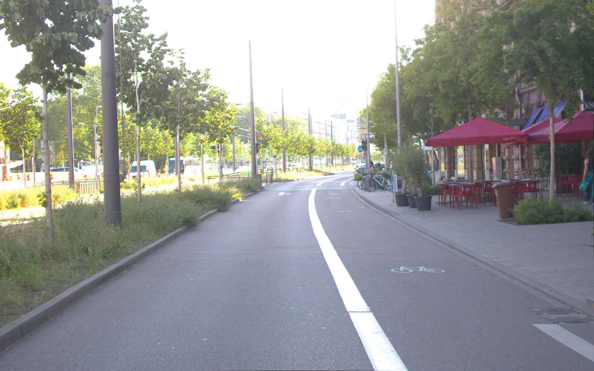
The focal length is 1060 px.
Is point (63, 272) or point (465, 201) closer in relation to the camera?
point (63, 272)

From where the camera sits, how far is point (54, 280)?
13906 mm

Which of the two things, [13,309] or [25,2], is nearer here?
[13,309]

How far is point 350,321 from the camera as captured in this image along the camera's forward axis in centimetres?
1111

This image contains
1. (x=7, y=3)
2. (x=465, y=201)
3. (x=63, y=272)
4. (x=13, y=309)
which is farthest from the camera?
(x=465, y=201)

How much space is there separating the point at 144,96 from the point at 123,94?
5093 mm

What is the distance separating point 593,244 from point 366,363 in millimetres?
11752

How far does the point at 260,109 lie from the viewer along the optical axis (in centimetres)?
7019

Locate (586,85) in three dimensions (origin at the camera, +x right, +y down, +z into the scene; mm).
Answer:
(6454, -2120, 23506)

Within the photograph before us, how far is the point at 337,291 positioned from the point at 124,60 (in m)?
14.2

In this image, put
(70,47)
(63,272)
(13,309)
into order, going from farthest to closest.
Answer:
(70,47) > (63,272) > (13,309)

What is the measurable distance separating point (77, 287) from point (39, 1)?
15.8 ft

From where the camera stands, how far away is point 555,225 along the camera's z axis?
2415 centimetres

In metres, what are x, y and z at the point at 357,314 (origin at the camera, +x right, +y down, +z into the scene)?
(0.68, 1.44, 11.56)

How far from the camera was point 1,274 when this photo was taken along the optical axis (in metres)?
14.0

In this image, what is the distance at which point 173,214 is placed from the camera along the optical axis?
23.0 m

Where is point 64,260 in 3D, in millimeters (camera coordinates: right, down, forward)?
(-3531, 1196, 16237)

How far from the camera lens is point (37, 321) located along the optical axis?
32.8ft

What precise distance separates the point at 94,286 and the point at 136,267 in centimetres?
312

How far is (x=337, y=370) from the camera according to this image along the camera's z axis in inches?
327

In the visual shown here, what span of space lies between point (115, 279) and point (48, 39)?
414 centimetres

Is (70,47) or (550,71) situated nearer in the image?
(70,47)

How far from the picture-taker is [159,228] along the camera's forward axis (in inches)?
902
